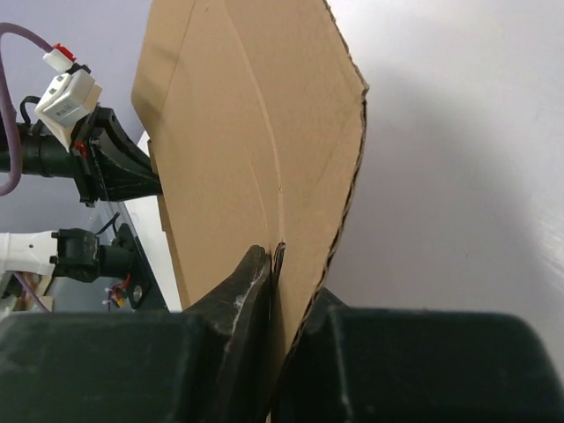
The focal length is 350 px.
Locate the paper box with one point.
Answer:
[256,123]

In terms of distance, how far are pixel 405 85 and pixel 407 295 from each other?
8.89 inches

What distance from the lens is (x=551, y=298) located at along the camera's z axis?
26.2cm

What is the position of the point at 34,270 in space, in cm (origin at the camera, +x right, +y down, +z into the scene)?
(-41.3, 10.3, 57.7)

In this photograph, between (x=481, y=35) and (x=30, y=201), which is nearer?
(x=481, y=35)

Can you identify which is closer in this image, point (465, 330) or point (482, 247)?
point (465, 330)

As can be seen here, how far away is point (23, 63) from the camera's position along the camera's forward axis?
2.171 feet

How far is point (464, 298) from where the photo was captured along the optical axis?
301mm

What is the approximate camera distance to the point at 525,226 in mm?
282

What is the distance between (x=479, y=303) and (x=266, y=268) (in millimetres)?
259

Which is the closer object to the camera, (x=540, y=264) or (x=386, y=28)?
(x=540, y=264)

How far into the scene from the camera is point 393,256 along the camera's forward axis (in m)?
0.350

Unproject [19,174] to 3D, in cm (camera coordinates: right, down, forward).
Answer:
(-27.1, -3.6, 35.6)

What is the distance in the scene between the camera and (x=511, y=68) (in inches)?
12.35

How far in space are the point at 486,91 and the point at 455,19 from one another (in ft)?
0.307

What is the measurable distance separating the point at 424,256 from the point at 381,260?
44mm

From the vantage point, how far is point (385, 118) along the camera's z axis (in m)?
0.389

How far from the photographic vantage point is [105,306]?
74.3cm
